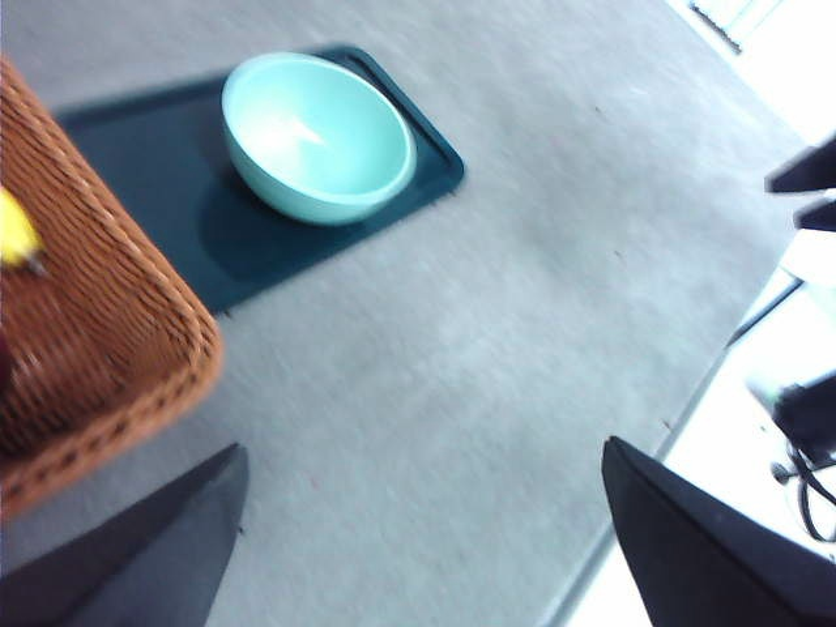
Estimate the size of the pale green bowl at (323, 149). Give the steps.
Actual span ≈ 12.3 cm
Edge pixels: (254, 59), (372, 212)
Apparent span = √((372 − 254)² + (212 − 59)²) = 193 px
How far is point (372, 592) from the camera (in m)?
0.31
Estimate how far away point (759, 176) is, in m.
0.73
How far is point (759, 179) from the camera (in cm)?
72.9
